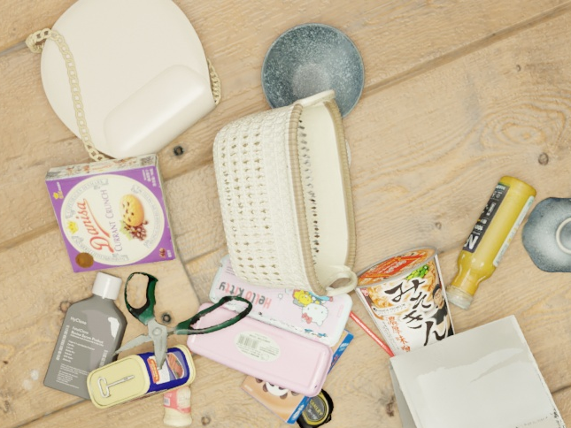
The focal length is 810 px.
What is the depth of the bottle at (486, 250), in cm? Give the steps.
Edges: (521, 180), (453, 305)
Real size ≈ 19.4 cm
Apparent size = √((521 − 453)² + (305 − 180)²) = 142 px
Depth = focal length × real size ÷ apparent size = 810 × 19.4 ÷ 142 = 110.7 cm
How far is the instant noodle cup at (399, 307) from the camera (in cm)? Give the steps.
Edges: (392, 255), (422, 347)
Real size ≈ 13.0 cm
Apparent size = √((422 − 392)² + (347 − 255)²) = 97 px
Depth = focal length × real size ÷ apparent size = 810 × 13.0 ÷ 97 = 108.6 cm
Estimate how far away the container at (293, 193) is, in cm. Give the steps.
Edges: (296, 100), (324, 295)
Real size ≈ 24.9 cm
Apparent size = √((324 − 296)² + (295 − 100)²) = 197 px
Depth = focal length × real size ÷ apparent size = 810 × 24.9 ÷ 197 = 102.4 cm
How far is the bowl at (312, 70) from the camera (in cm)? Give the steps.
Edges: (261, 70), (364, 70)
Real size ≈ 13.8 cm
Apparent size = 364 − 261 = 103 px
Depth = focal length × real size ÷ apparent size = 810 × 13.8 ÷ 103 = 108.5 cm
